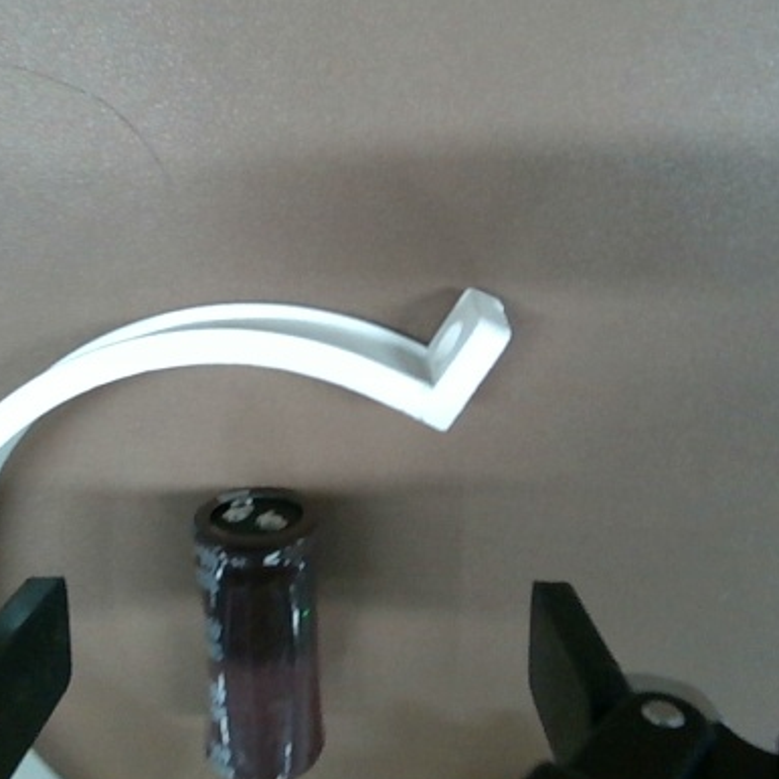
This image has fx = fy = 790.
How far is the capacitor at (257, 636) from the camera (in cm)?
18.1
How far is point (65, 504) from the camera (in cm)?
19.4
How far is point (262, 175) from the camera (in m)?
0.176
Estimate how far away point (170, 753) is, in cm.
21.0
